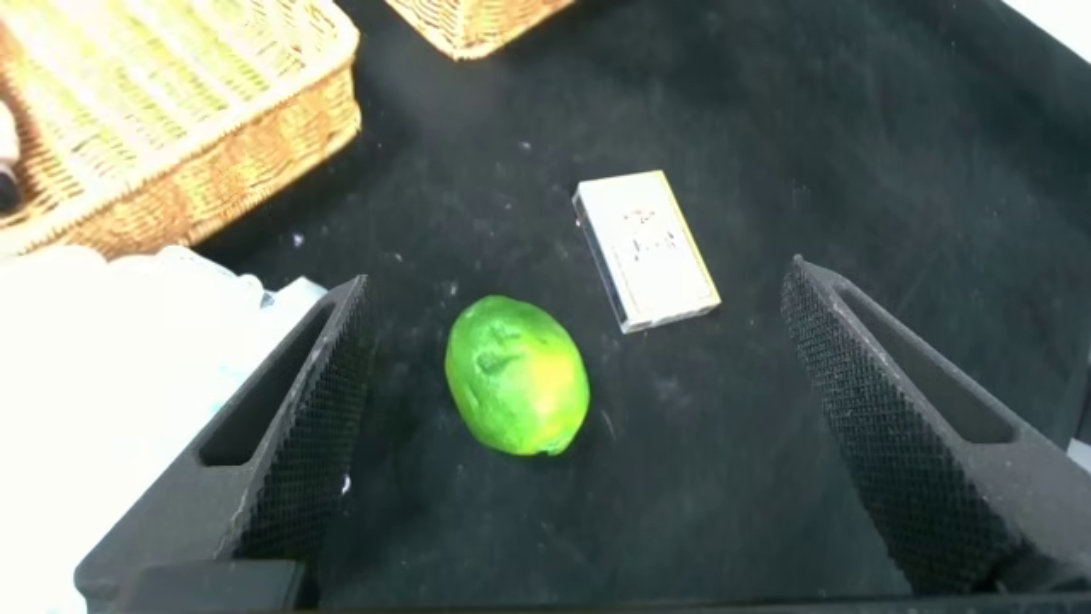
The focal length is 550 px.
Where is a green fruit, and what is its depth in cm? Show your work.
Location: (513, 365)
Endpoints: (517, 301), (517, 454)
Apparent size = 454 - 301 = 153 px
Actual size ~ 7.2 cm
Distance = focal length * actual size / apparent size = 550 * 7.2 / 153 = 25.9 cm
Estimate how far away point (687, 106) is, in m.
0.418
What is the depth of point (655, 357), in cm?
32.9
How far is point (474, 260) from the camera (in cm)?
32.9
